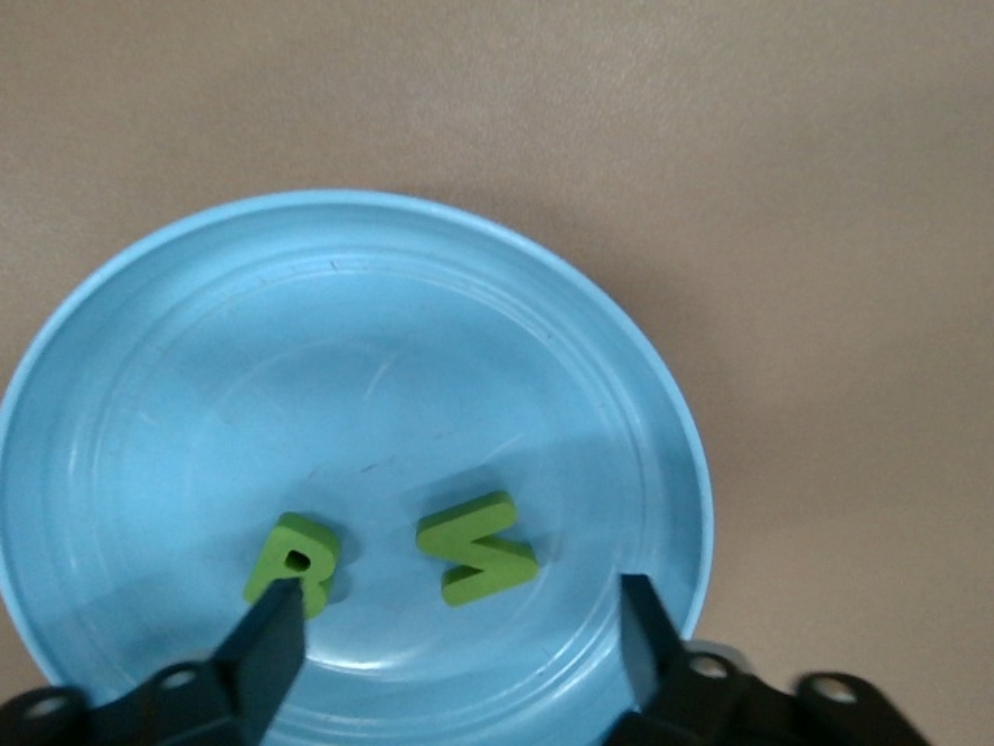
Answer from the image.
Straight-line range from the fingertips to the blue plate @ (344,311): 0.08 metres.
Distance from the fingertips to the green zigzag letter @ (479,549): 0.02 metres.
